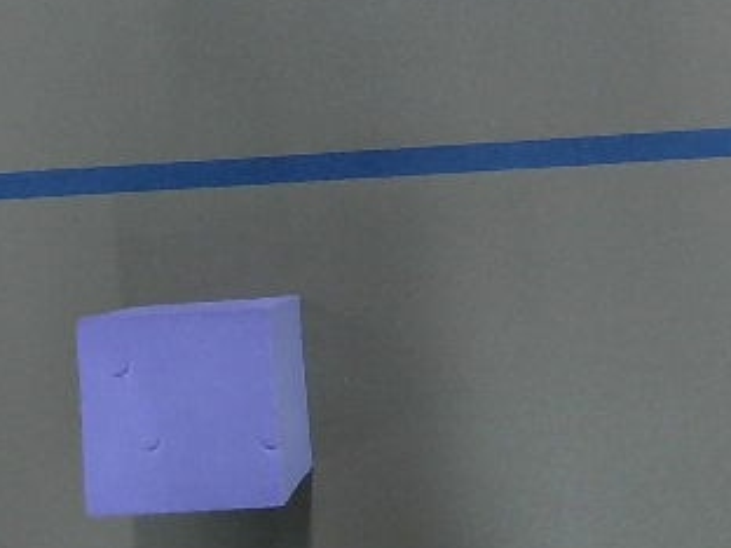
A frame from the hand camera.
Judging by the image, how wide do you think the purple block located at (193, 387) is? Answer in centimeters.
7.2 centimeters
